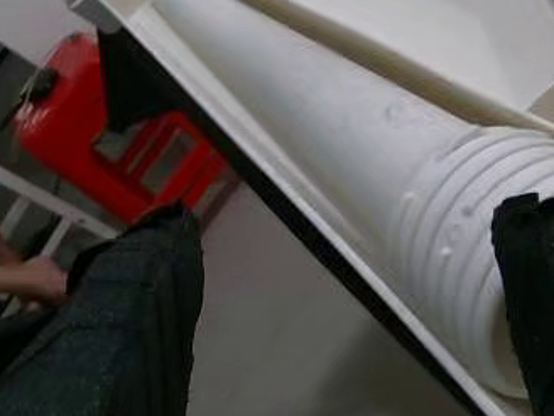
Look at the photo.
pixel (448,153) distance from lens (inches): 5.2
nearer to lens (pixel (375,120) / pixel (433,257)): pixel (433,257)
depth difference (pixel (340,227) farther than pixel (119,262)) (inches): 3.7
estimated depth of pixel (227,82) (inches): 9.4
